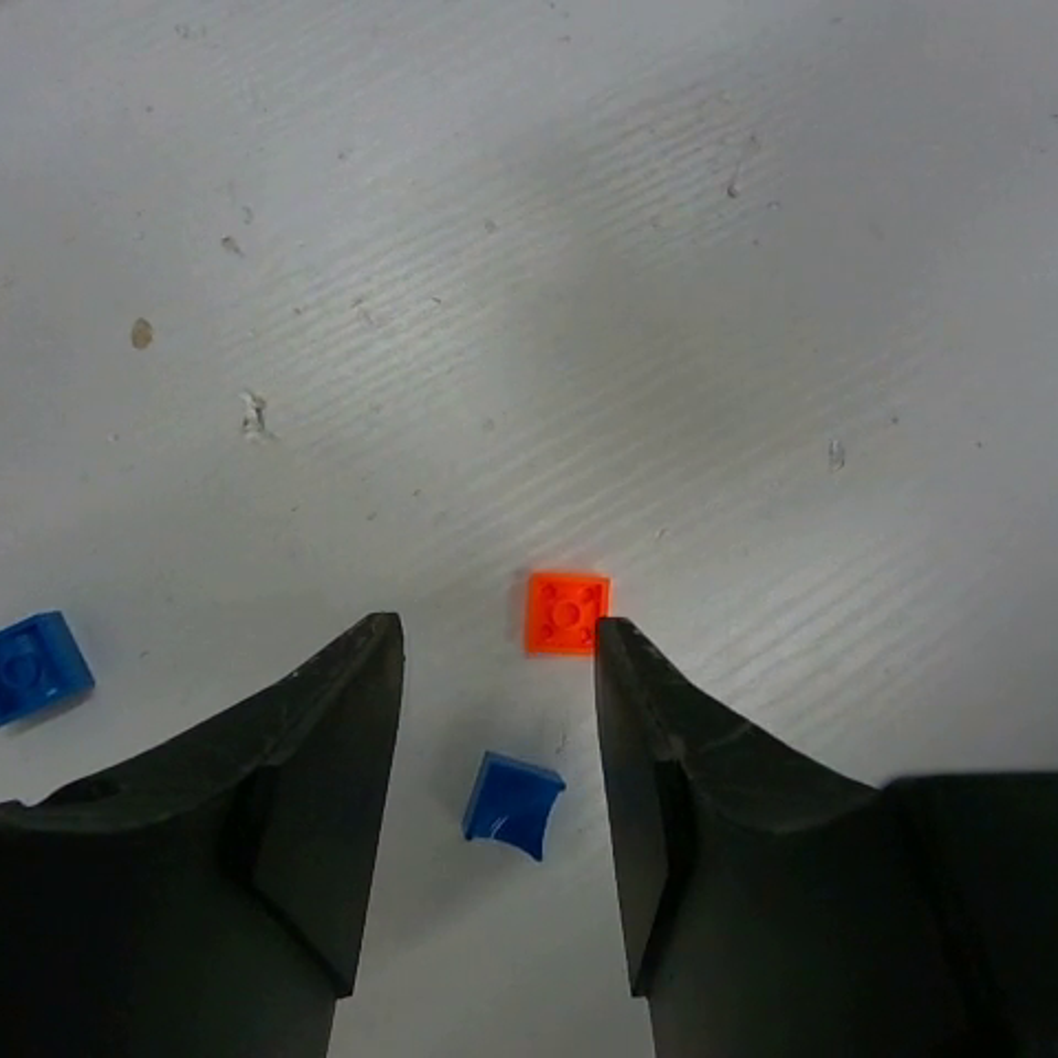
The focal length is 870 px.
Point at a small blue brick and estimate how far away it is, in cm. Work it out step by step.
Pixel: (25, 671)
Opposite edges: (8, 629), (45, 707)
Size in the image = √((45 − 8)² + (707 − 629)²) = 86 px
Real size ≈ 1.6 cm
Depth = focal length × real size / size in the image = 870 × 1.6 / 86 = 16.2 cm
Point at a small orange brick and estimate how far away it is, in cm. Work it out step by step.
Pixel: (565, 605)
Opposite edges: (565, 653), (570, 574)
Size in the image = √((570 − 565)² + (653 − 574)²) = 79 px
Real size ≈ 1.6 cm
Depth = focal length × real size / size in the image = 870 × 1.6 / 79 = 17.6 cm
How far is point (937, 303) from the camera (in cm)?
18.9
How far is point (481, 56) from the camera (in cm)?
17.7
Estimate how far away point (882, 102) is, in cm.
18.8
